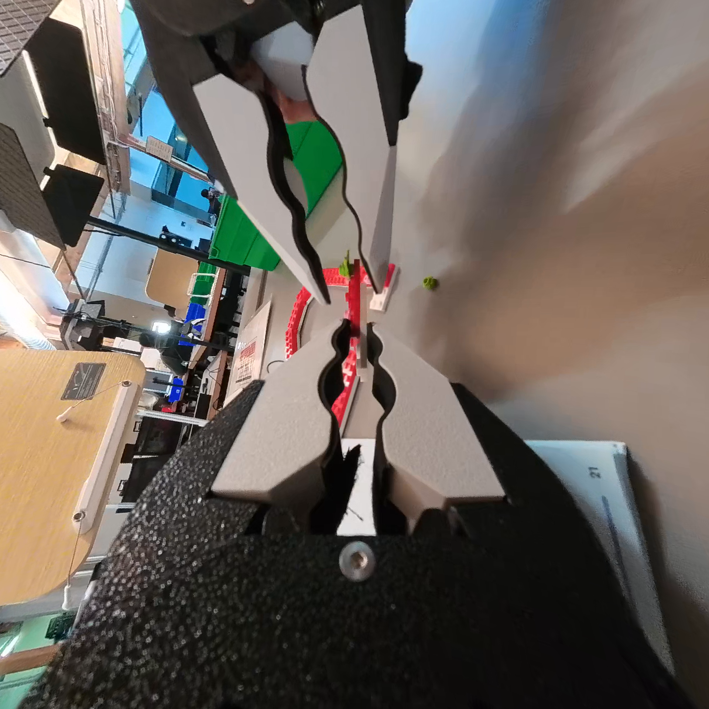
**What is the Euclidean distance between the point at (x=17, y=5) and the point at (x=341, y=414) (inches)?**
24.8 inches

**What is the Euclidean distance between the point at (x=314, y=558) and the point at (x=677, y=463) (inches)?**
3.8 inches

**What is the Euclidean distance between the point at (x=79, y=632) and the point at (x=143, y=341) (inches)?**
166.7 inches

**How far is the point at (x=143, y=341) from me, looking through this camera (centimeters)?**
Roughly 349.7 centimeters.

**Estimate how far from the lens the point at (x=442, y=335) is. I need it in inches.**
6.2 inches or so.

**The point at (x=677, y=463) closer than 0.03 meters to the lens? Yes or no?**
No.

